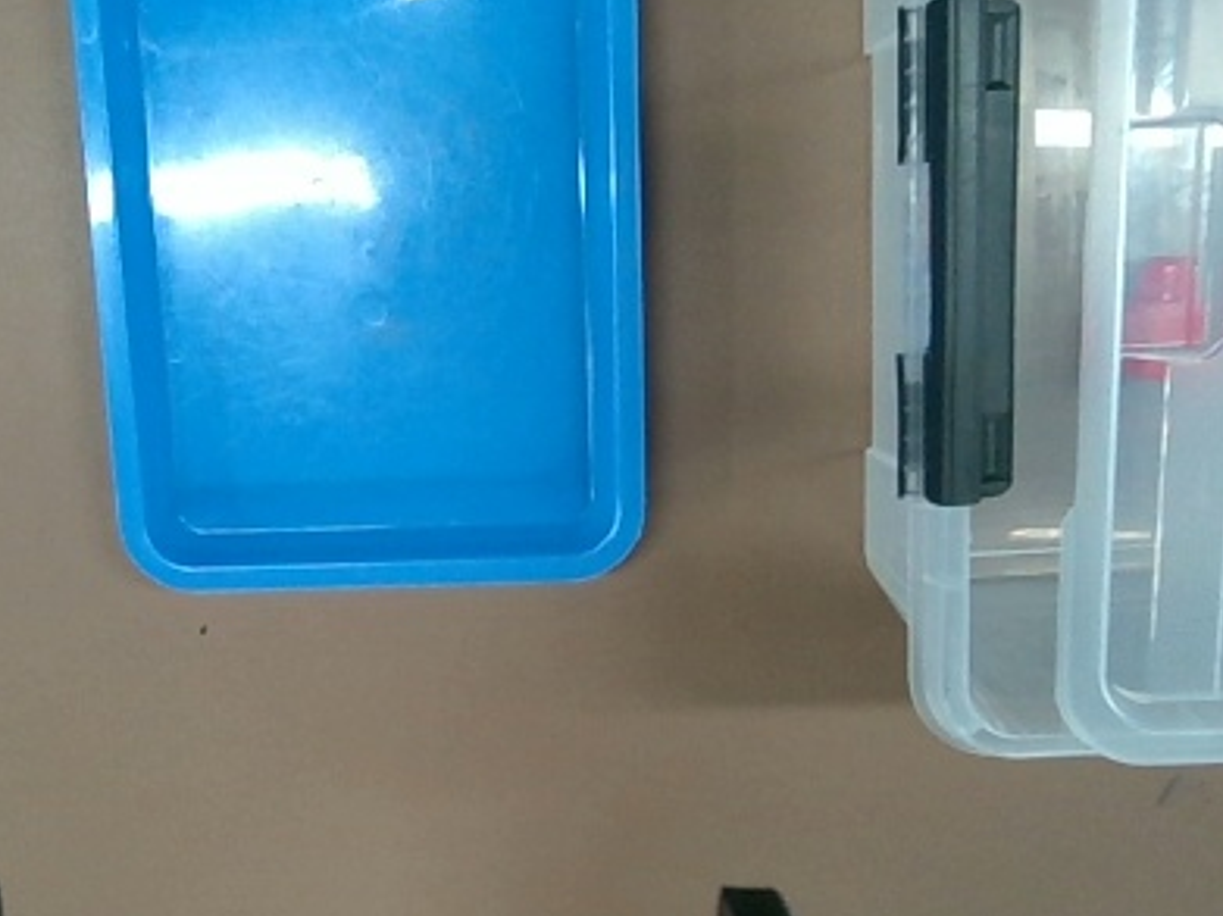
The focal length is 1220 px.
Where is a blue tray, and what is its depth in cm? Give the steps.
Position in the image: (358, 95)
Edge pixels: (95, 256), (635, 218)
Apparent size = √((635 - 95)² + (256 - 218)²) = 541 px
Physical size ≈ 26.2 cm
Depth = focal length × physical size / apparent size = 1220 × 26.2 / 541 = 59.1 cm
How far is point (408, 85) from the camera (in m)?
0.59
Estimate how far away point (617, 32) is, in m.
0.55
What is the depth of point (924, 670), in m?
0.47
